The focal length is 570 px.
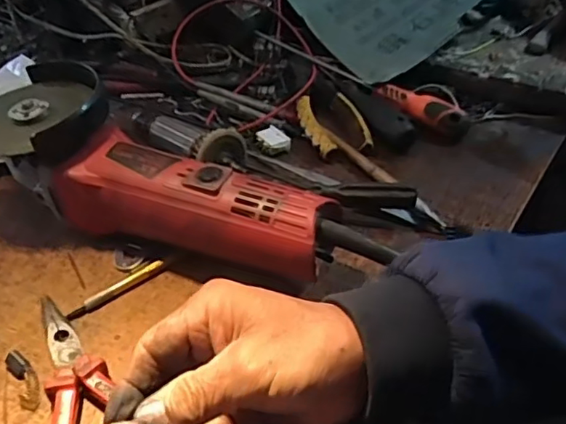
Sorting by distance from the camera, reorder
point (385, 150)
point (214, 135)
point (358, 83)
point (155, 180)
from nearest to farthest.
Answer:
point (155, 180) → point (214, 135) → point (385, 150) → point (358, 83)

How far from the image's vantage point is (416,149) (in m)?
0.507

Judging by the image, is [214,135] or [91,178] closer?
[91,178]

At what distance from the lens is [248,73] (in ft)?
2.014

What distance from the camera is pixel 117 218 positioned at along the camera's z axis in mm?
400

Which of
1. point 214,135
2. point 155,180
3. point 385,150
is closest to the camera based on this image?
point 155,180

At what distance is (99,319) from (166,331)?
4.27 inches

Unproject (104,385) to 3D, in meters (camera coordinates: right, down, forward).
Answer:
(-0.103, 0.100, 0.328)

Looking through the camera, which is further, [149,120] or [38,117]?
[149,120]

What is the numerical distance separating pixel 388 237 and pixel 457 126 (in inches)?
5.73

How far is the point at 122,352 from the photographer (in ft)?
1.183

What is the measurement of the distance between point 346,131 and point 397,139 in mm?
45

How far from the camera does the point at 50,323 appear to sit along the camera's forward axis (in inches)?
14.05

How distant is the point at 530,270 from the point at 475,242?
3.5 centimetres

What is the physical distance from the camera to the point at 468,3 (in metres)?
0.560

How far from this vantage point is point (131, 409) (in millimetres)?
283

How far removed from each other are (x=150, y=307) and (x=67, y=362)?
0.221 ft

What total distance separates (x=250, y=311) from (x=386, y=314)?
66 millimetres

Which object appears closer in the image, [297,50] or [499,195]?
[499,195]

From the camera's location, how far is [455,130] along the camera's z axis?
0.516m

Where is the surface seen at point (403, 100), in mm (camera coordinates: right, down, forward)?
(111, -102, 533)

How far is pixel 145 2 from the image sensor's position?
67.4cm

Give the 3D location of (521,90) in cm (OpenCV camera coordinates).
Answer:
(21.8, -11.2, 53.6)
